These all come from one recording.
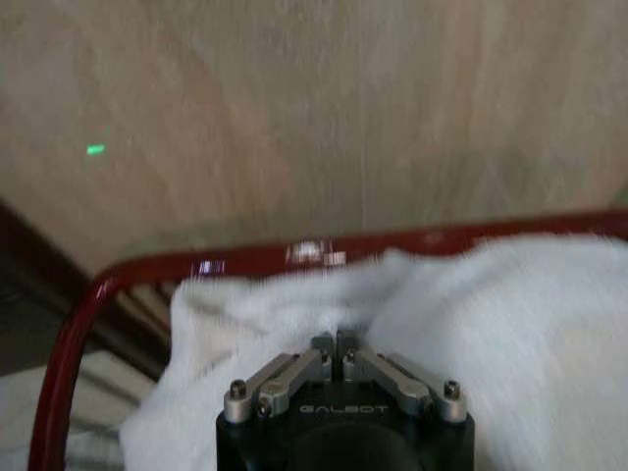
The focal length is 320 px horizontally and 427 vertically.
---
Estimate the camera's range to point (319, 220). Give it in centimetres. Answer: Around 26.6 centimeters.
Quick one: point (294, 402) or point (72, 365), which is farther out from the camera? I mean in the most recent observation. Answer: Point (72, 365).
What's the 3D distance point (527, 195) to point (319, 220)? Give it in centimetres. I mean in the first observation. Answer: Around 17.2 centimeters.
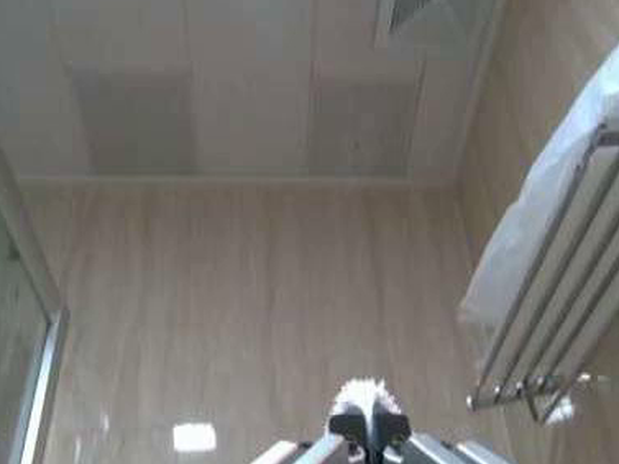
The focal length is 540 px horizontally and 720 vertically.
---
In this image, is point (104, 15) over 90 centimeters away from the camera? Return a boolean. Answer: True
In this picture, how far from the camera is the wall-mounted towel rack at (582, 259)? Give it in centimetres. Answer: Around 75.9 centimeters.
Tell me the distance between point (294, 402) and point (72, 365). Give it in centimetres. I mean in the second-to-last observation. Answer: Around 17.2 centimeters.
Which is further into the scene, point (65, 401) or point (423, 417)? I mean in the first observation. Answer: Point (65, 401).
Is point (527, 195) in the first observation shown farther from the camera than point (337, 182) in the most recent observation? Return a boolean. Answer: False
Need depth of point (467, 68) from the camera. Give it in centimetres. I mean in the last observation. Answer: Around 139.5 centimeters.
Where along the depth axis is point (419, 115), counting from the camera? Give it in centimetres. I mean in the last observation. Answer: Around 148.0 centimeters.
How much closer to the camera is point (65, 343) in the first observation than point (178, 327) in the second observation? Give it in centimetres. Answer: 113.0 centimeters.
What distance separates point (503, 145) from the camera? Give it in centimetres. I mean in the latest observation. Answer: Around 130.5 centimeters.
